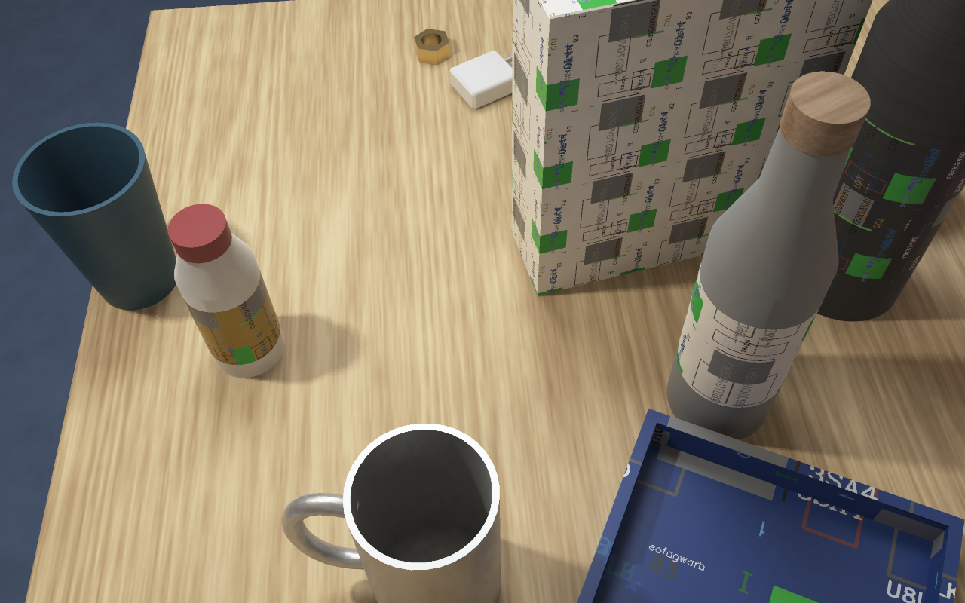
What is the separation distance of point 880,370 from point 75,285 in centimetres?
126.0

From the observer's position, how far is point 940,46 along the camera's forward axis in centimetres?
40.9

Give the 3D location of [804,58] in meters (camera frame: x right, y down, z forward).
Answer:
(0.170, -0.128, 0.475)

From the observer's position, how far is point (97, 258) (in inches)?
20.82

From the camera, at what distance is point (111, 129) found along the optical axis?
1.745 ft

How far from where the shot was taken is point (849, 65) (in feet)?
2.314

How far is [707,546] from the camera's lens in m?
0.478

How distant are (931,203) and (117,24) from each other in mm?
1742

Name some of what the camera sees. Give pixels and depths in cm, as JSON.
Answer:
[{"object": "bottle", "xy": [767, 265], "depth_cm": 39.7}, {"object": "cup", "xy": [108, 230], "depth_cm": 51.1}]

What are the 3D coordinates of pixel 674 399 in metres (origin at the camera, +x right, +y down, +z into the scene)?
(0.111, 0.056, 0.520)

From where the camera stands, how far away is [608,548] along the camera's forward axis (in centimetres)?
45.7

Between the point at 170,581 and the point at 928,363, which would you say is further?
the point at 928,363

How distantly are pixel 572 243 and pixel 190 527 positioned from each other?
273 mm

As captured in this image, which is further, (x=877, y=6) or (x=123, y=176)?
(x=877, y=6)

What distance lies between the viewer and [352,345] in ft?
1.844

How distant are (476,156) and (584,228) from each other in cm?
14.9

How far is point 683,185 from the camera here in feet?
1.746

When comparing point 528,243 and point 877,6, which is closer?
point 528,243
